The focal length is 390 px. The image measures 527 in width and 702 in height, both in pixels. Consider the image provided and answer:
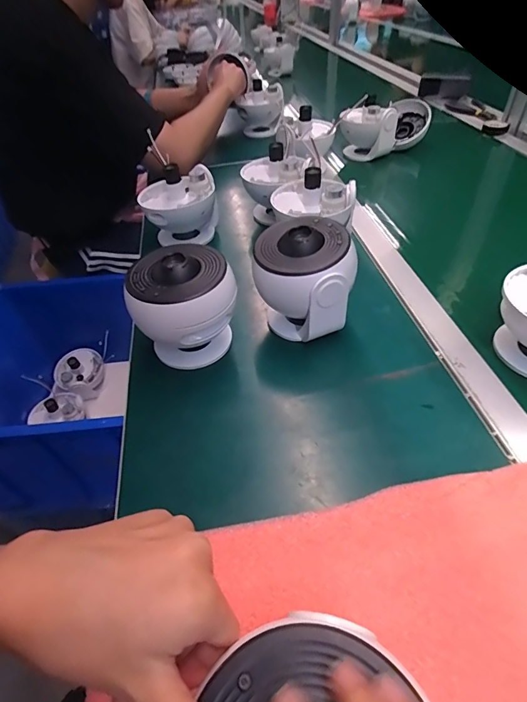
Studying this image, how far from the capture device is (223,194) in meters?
0.805

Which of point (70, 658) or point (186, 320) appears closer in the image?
point (70, 658)

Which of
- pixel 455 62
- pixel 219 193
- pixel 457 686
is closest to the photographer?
pixel 457 686

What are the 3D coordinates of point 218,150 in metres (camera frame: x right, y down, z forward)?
(-0.117, -0.516, 1.010)

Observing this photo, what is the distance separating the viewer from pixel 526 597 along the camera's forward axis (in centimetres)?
26.6

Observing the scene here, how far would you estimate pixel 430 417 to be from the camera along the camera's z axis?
385 millimetres

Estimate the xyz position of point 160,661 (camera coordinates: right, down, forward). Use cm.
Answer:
(-4.2, 12.7, 16.0)

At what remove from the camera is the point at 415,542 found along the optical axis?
0.974ft

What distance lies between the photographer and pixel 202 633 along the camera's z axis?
170mm

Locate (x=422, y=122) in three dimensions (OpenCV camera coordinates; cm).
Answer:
(34.1, -48.8, 84.1)

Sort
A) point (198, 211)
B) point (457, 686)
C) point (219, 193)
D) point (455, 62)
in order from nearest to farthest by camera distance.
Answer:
point (457, 686)
point (198, 211)
point (219, 193)
point (455, 62)

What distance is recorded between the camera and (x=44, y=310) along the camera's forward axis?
0.921 meters

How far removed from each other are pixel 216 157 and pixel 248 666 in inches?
41.40

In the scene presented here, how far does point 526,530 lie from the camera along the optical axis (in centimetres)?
29.5

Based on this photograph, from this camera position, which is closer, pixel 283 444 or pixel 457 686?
pixel 457 686

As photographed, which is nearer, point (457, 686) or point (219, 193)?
point (457, 686)

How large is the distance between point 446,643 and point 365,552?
2.76 inches

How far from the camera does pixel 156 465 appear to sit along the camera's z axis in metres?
0.367

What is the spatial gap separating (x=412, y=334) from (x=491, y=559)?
0.821 feet

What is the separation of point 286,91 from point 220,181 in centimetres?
89.4

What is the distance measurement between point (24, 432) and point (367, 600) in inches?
21.91

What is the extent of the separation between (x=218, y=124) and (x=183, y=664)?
3.056ft

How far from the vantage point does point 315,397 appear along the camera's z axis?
0.410 meters
